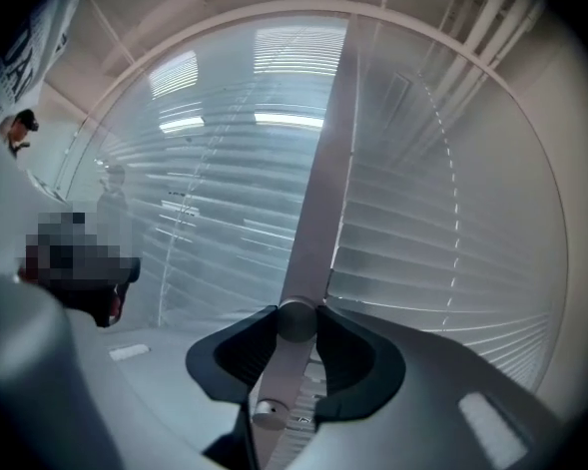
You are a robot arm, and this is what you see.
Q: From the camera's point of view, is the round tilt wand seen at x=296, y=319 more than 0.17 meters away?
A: no
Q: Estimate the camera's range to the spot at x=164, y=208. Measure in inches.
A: It's about 7.9 inches away.
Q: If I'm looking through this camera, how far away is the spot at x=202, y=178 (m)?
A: Close to 0.201 meters.
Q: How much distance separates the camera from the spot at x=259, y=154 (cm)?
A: Roughly 19.9 centimeters from the viewpoint.
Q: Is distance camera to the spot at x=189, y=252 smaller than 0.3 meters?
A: yes
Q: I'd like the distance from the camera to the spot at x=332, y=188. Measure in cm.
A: Maybe 11.4 centimeters.
